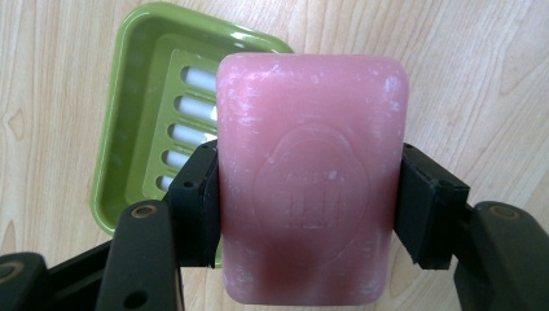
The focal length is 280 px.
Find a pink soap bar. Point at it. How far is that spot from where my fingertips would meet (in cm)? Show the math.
Where the fingertips would meet: pixel (299, 160), depth ≈ 11.2 cm
Pink soap bar: pixel (311, 108), depth ≈ 7.0 cm
Forward = object depth - fingertip depth = 7.0 - 11.2 = -4.2 cm
Right of the fingertips ≈ -0.1 cm
Down from the fingertips ≈ -1.4 cm
Straight-line distance = √(forward² + right² + down²) = √((-4.2)² + (-0.1)² + (-1.4)²) = 4.4 cm
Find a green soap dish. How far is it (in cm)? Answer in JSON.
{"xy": [176, 42], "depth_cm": 15.4}
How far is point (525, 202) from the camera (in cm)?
17.9
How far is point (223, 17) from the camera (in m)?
0.162
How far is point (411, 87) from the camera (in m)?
0.166
